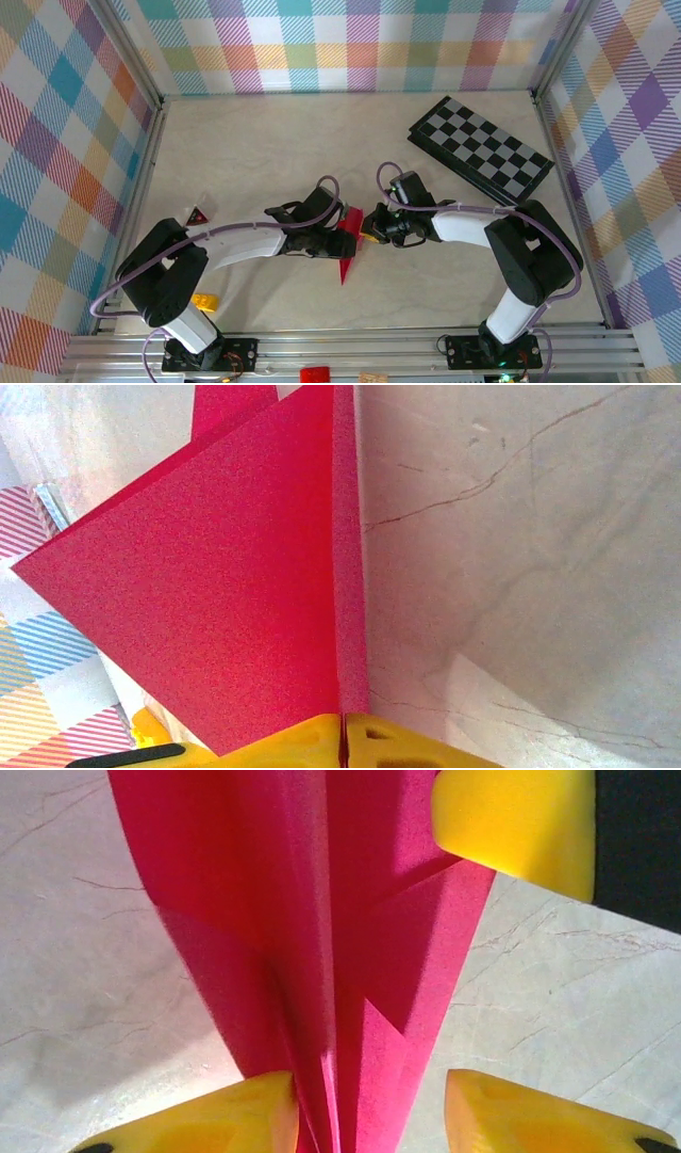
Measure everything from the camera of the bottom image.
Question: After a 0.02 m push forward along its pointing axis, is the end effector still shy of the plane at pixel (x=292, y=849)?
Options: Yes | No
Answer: Yes

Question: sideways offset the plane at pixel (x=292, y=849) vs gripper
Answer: Left by 0.018 m

